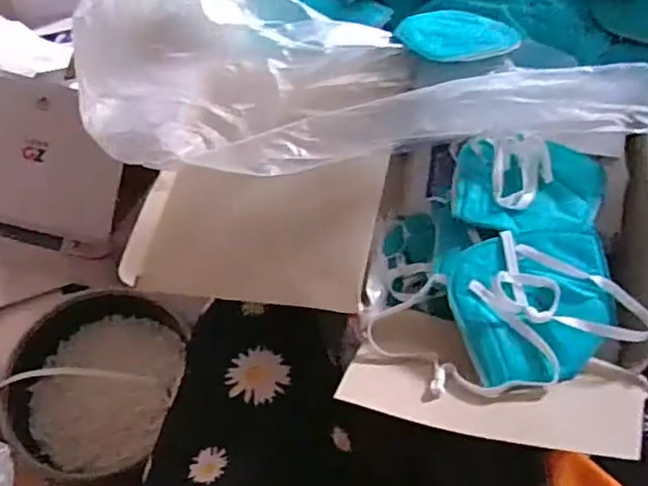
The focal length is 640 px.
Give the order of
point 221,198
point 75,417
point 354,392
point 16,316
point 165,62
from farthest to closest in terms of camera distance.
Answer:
point 16,316
point 75,417
point 221,198
point 165,62
point 354,392

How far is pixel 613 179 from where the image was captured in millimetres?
524

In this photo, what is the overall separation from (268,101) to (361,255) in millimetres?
150

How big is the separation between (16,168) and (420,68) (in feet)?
2.162

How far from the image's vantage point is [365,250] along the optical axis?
1.584 ft

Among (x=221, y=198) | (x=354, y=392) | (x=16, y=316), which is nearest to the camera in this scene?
(x=354, y=392)

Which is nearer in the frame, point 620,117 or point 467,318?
point 467,318

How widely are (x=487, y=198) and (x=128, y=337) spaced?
0.556 meters

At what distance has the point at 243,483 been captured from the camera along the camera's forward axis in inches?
20.00

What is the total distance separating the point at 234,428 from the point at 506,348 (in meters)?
0.227

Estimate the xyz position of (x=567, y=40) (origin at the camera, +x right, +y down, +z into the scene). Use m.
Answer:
(0.234, -0.195, 0.623)

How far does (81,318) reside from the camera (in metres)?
0.858

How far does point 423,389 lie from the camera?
0.422 m

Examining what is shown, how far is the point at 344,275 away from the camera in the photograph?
18.81 inches

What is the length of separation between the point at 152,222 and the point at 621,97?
39.7 cm

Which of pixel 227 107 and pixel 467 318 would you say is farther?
pixel 227 107

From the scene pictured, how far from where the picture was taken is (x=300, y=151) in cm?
49.2

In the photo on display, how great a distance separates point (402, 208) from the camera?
0.573 metres

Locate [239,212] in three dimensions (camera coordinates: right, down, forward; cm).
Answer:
(-7.0, -2.5, 53.3)

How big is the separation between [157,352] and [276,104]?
1.488 ft

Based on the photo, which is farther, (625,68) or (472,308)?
(625,68)

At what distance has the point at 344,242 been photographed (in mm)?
491

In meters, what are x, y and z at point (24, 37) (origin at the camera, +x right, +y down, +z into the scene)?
(-0.596, -0.410, 1.257)
